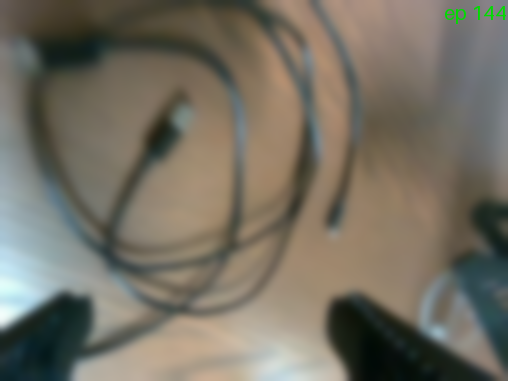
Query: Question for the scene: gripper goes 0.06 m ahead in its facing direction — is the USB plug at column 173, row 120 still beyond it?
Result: Yes
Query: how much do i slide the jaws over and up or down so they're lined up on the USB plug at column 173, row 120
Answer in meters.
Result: 0.021 m left, 0.022 m up
